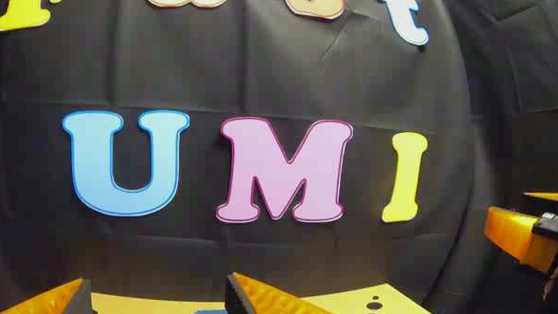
If I'm looking through this camera, how far away is pixel (252, 106)? Answer: ~31.1 inches
If I'm looking through this camera, how far away is pixel (262, 92)? Answer: ~31.2 inches
distance camera pixel (177, 297) Answer: ~30.7 inches
Compute the depth of pixel (48, 178) in camera coordinates. Answer: ~24.7 inches
What depth would a depth sensor at the camera report for pixel (176, 254)? Answer: ~29.9 inches
In the actual world, pixel (252, 106) is how far from pixel (177, 297)? Answer: ~26.3 inches
Estimate depth: pixel (233, 113). Answer: ~30.6 inches
I want to know how far pixel (168, 161) is from the camera. Answer: ~28.6 inches
